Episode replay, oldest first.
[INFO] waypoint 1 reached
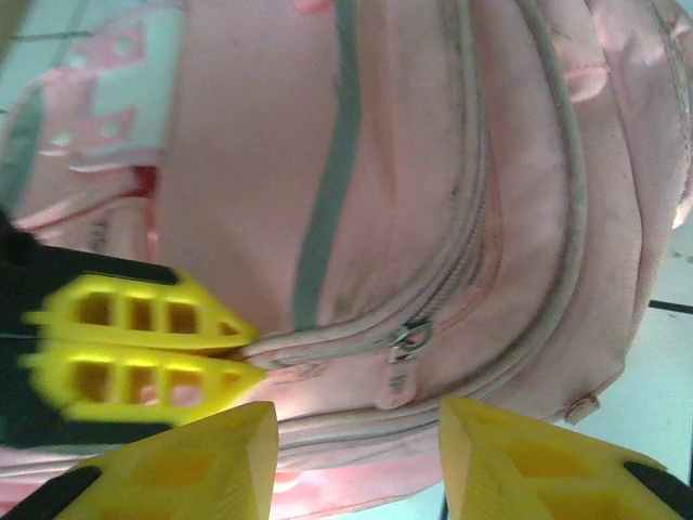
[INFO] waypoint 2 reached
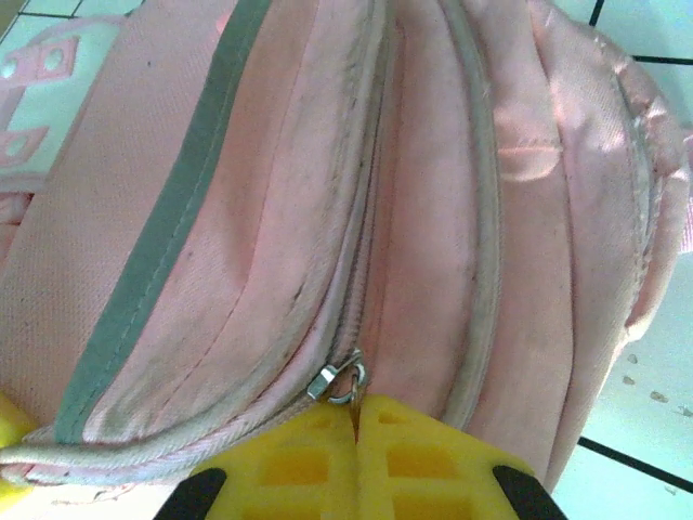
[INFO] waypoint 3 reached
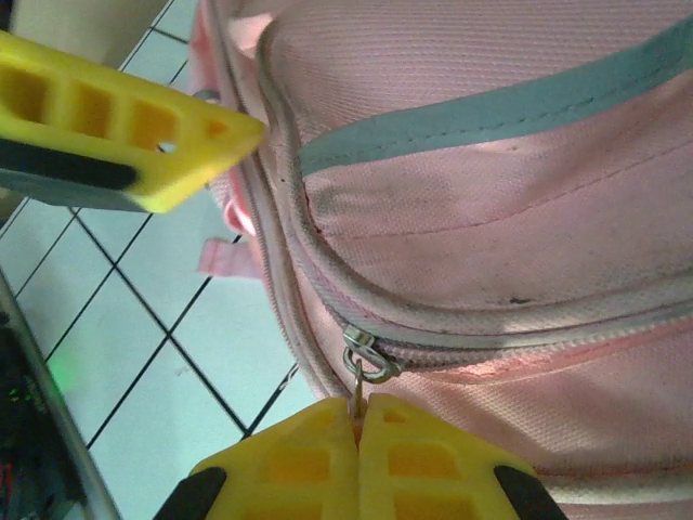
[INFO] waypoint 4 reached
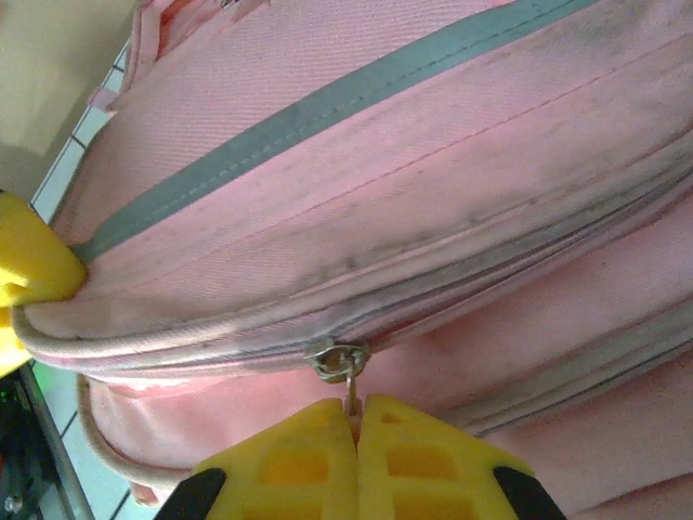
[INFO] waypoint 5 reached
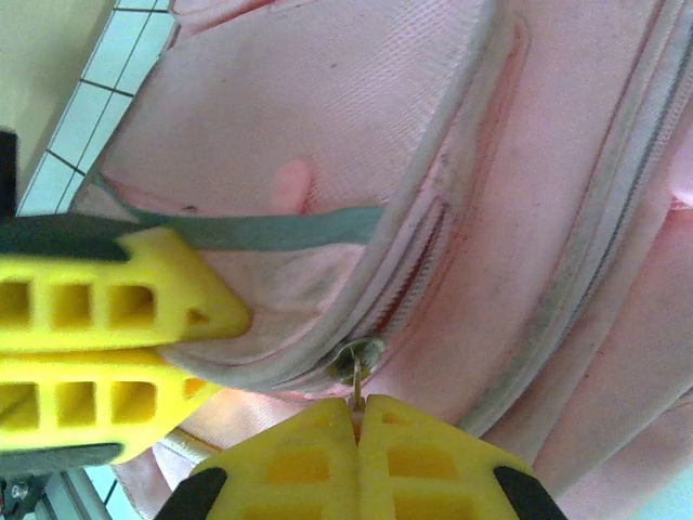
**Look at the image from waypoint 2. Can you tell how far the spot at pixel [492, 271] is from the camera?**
5 inches

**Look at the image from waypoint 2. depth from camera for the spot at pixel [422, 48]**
6 inches

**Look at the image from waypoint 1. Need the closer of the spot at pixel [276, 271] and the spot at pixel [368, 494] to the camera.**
the spot at pixel [276, 271]

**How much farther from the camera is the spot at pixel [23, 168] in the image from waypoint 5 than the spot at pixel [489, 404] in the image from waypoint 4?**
19 inches

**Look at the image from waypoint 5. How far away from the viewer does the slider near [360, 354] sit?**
4 inches

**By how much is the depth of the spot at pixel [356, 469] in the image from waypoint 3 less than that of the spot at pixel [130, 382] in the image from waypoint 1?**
2 inches

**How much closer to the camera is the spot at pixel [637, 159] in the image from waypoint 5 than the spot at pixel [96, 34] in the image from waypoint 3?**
16 inches

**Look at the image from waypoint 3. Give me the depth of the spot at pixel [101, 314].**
13 inches

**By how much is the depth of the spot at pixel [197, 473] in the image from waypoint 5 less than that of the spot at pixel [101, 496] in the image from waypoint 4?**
10 inches

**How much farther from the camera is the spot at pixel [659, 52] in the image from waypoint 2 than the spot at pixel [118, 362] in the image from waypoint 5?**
5 inches

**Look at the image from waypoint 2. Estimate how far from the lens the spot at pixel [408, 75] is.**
6 inches

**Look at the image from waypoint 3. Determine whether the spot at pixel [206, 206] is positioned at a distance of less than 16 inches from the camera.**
yes

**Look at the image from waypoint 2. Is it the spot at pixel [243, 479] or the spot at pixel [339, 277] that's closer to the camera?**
the spot at pixel [243, 479]

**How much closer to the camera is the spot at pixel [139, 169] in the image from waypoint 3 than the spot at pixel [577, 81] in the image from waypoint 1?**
3 inches

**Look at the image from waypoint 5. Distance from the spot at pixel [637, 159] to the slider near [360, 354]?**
3 inches

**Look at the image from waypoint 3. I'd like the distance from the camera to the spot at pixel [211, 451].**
10 inches

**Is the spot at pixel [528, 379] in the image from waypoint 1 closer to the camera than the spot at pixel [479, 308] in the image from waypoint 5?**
no

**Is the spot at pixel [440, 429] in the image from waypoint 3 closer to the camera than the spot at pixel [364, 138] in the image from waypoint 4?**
yes

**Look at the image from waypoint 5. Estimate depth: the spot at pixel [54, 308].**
4 inches

